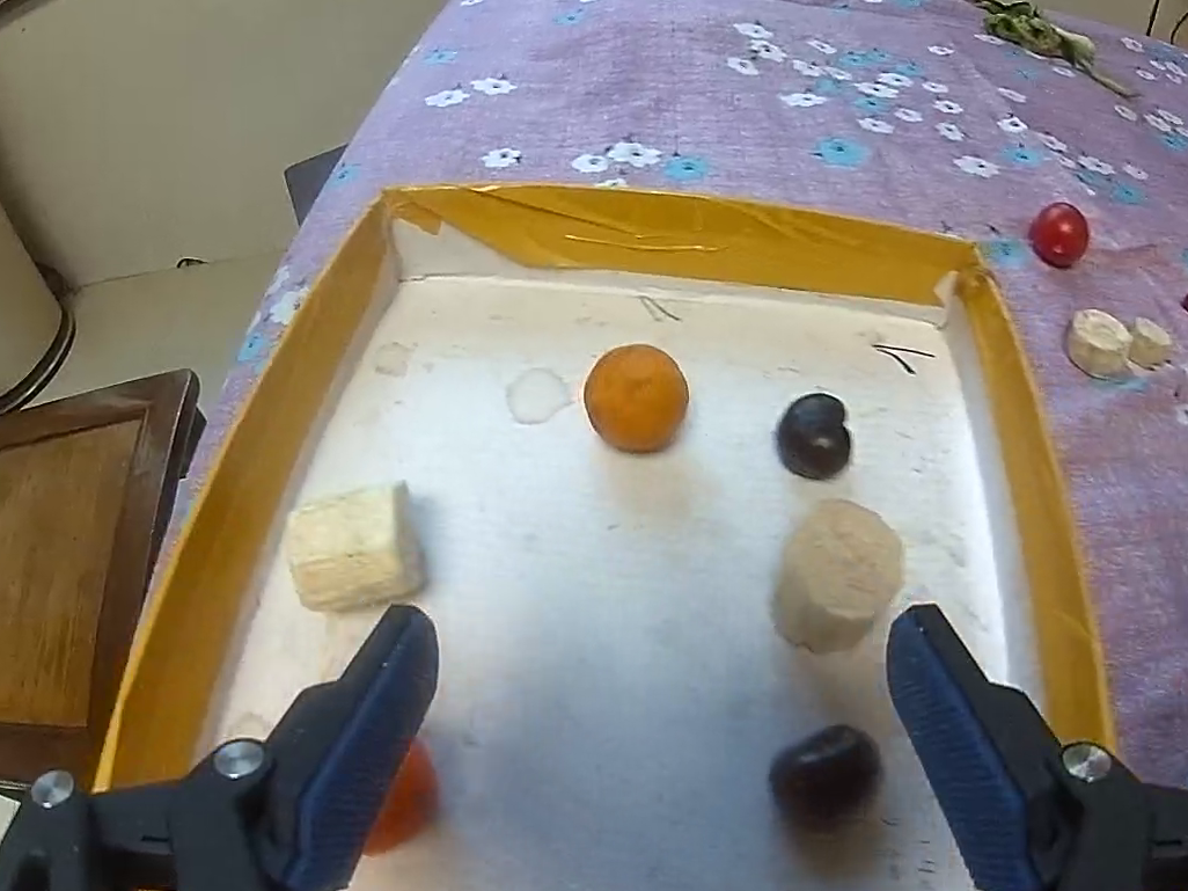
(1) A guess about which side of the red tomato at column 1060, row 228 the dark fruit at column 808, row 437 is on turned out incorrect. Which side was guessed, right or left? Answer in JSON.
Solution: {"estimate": "right"}
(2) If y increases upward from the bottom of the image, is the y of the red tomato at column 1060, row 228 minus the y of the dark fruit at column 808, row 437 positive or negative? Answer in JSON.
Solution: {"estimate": "positive"}
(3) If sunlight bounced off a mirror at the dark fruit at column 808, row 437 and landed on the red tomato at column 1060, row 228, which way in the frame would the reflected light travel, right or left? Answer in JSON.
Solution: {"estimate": "right"}
